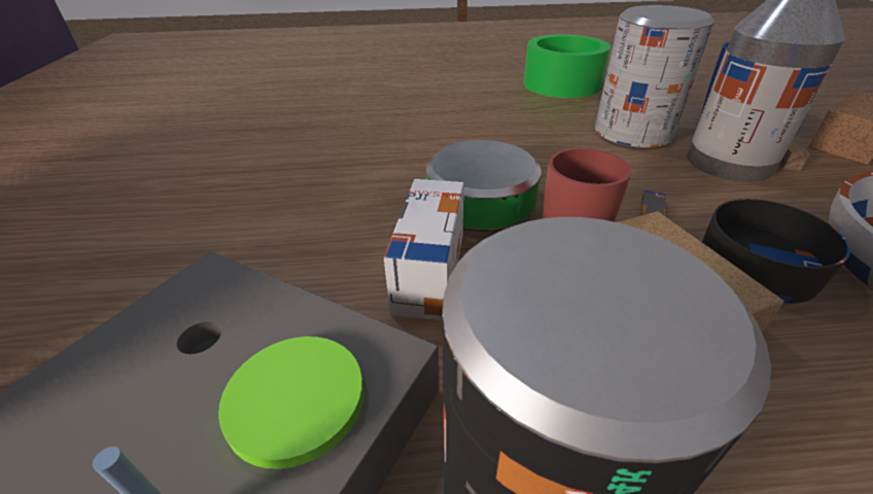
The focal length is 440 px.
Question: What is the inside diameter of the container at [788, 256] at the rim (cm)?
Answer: 6.7

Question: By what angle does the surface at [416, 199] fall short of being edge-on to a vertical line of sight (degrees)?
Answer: 90

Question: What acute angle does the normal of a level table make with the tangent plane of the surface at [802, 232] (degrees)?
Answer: 2

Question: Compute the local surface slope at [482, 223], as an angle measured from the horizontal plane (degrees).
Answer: 89

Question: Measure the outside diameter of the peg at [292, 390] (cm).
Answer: 5.3

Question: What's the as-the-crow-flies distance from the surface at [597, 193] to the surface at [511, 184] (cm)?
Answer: 6.0

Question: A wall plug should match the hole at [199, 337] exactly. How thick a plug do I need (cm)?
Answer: 1.9

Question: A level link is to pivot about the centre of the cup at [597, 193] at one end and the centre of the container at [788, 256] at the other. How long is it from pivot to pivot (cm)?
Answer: 11.5

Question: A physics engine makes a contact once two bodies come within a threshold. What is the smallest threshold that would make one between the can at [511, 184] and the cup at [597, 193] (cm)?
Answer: 0.9

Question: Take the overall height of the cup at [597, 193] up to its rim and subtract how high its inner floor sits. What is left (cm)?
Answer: 5.2

